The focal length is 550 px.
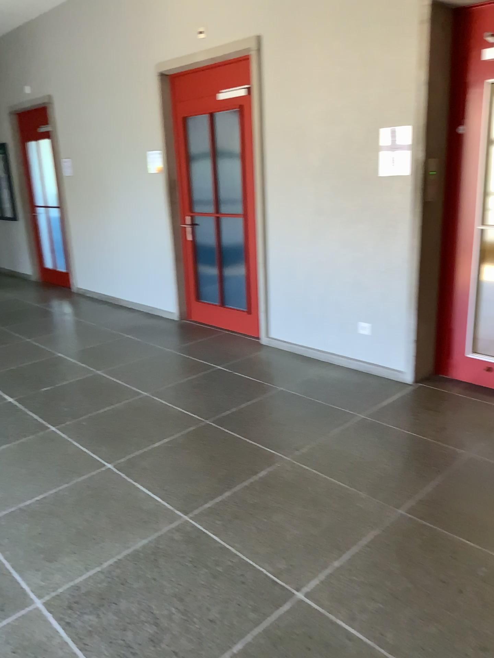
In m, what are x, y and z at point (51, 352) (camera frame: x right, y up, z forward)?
(-1.72, -0.27, 4.84)

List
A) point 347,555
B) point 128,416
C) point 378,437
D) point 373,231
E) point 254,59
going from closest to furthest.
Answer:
point 347,555 → point 378,437 → point 128,416 → point 373,231 → point 254,59

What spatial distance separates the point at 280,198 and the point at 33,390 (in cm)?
240

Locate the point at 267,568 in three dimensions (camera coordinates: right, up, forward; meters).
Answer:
(0.08, -0.96, 2.13)

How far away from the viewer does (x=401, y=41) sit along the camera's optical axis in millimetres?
3379

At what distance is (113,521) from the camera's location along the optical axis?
2.46 metres

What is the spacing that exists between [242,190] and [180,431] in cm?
237

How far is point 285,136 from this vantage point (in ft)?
13.8

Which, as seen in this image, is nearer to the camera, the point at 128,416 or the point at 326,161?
the point at 128,416

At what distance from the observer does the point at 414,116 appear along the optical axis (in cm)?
341

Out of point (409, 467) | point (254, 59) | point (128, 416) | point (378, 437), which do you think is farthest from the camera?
point (254, 59)

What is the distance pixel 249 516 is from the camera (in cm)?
245

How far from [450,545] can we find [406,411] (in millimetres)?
1282

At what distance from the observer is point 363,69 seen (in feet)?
11.9

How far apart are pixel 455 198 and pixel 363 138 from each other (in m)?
0.74

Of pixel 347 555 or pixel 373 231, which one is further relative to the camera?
pixel 373 231

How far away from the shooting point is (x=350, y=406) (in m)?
3.53

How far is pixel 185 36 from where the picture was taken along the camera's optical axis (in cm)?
477

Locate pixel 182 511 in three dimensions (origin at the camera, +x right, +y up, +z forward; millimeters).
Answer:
(-290, -871, 2512)

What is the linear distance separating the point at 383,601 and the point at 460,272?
7.75 ft

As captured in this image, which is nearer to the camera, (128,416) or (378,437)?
(378,437)

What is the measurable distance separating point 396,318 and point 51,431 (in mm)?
2393

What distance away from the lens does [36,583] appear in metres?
2.10
